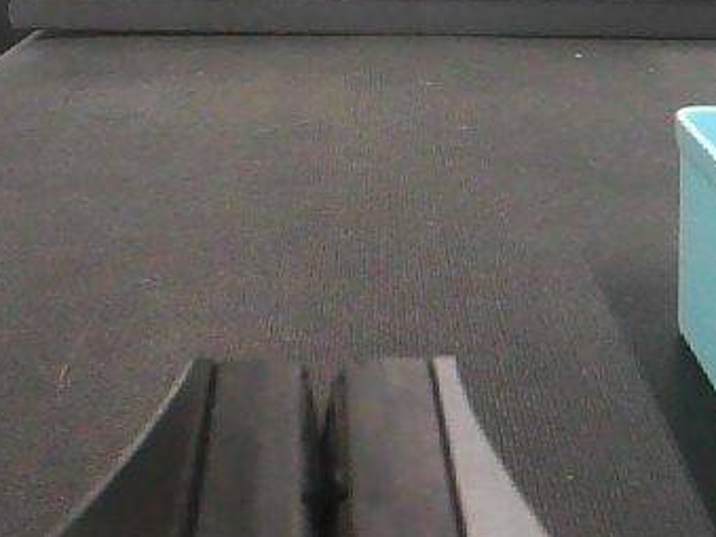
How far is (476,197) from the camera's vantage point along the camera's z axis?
2.041ft

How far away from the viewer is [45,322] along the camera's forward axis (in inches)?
19.03

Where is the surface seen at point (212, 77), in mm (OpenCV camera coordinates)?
(-119, -156, 845)

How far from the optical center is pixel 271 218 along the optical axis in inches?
23.27

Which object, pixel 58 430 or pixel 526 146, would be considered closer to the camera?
pixel 58 430

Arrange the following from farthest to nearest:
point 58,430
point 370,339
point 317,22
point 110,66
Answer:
point 317,22, point 110,66, point 370,339, point 58,430

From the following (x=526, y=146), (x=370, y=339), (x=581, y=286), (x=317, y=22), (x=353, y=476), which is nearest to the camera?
(x=353, y=476)

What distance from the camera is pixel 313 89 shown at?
816 millimetres

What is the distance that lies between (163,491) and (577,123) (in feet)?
2.260

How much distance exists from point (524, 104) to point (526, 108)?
0.012 metres

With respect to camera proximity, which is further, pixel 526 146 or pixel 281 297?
pixel 526 146

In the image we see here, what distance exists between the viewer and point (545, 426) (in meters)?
0.414

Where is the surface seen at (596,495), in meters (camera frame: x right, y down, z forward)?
(0.081, 0.077, 0.379)

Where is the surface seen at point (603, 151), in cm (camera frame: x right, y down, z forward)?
(16.1, -7.7, 69.3)

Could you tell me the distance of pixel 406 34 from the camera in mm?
969

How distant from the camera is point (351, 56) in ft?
2.970

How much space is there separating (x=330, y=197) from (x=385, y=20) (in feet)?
1.299

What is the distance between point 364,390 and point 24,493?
0.304 meters

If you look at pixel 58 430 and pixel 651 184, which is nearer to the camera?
pixel 58 430

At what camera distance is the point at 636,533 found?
1.187 feet

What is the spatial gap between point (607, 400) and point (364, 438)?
353 millimetres

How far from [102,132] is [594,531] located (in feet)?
1.574

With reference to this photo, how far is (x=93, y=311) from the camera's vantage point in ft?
1.616
